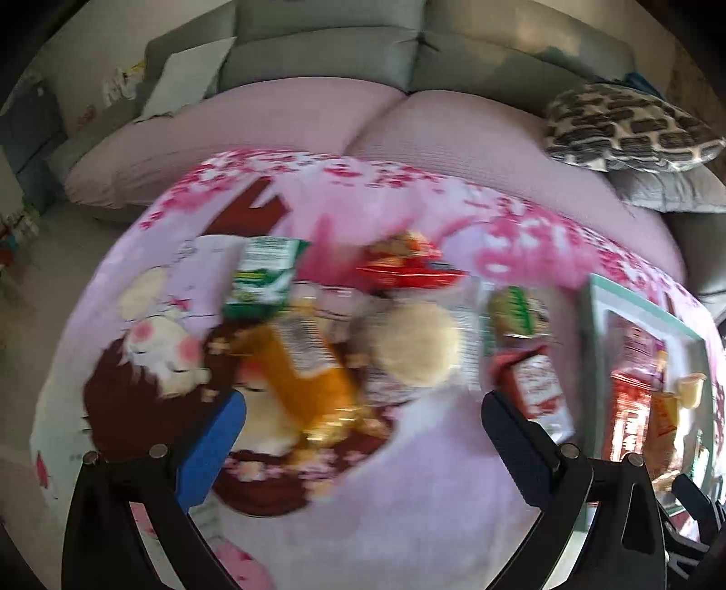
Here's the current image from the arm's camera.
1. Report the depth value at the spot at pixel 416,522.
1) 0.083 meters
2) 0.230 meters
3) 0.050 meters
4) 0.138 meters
4
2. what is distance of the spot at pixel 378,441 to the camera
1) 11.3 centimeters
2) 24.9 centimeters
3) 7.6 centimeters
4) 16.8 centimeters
4
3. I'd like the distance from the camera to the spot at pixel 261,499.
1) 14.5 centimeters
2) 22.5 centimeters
1
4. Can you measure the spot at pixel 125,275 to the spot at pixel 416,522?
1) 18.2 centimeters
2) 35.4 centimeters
2
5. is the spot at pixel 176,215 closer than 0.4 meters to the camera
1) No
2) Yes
2
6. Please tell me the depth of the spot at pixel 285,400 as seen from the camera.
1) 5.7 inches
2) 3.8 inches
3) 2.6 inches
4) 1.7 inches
1
